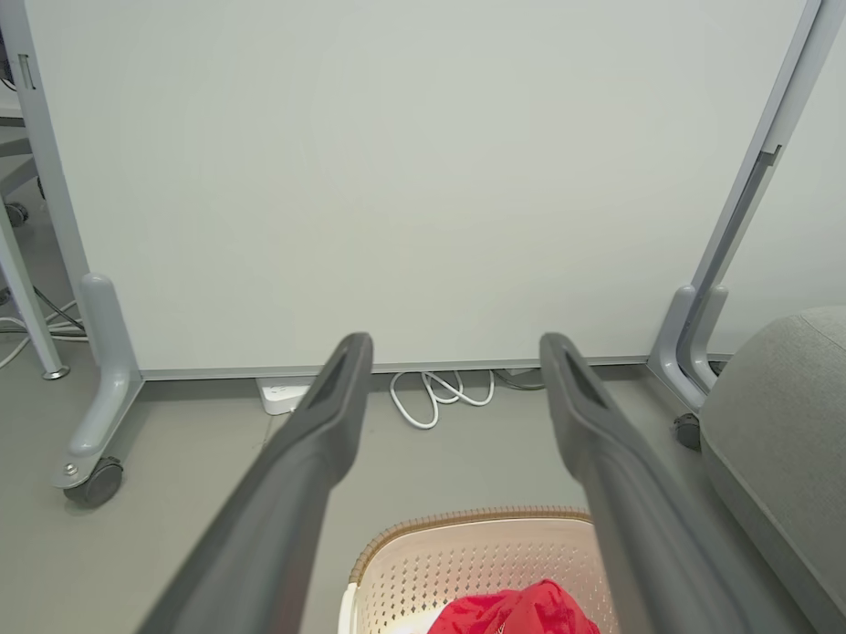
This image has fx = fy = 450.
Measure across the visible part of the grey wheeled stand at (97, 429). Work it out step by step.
True size ≈ 27.8 cm
Endpoints: (87, 505), (116, 295)
Size in the image = √((116 - 87)² + (505 - 295)²) = 212 px
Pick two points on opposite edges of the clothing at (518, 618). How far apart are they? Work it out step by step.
True size ≈ 16.0 cm
Endpoints: (436, 618), (588, 618)
Size in the image = 588 - 436 = 152 px
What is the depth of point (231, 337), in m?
0.679
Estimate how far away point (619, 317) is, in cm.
83.5
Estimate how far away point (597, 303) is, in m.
0.804
